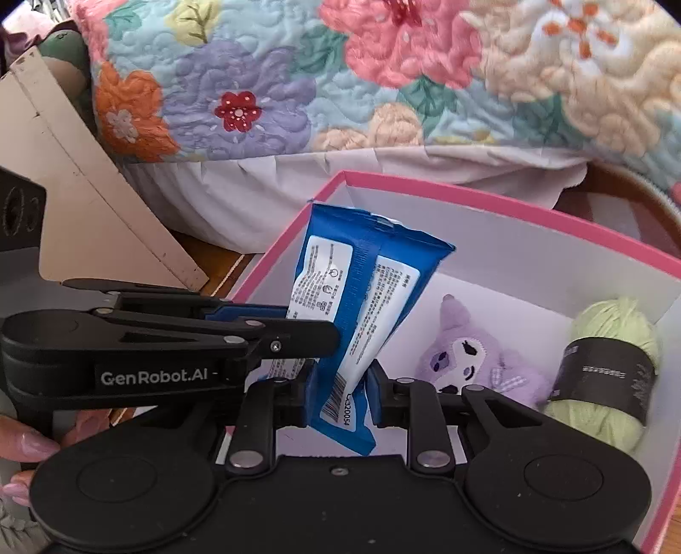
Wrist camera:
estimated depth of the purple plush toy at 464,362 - 7.8 inches
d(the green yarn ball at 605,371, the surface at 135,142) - 19.6 inches
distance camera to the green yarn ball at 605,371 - 5.2 inches
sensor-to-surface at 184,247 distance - 18.6 inches
